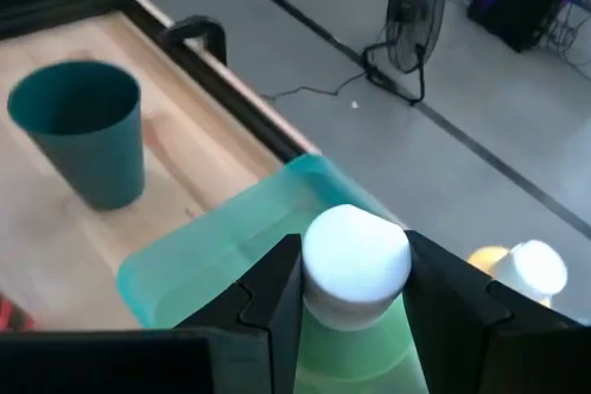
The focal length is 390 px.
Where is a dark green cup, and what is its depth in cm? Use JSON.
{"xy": [76, 99], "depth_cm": 29.8}
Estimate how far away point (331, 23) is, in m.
2.21
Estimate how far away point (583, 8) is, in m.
2.43
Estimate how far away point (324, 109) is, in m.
1.75
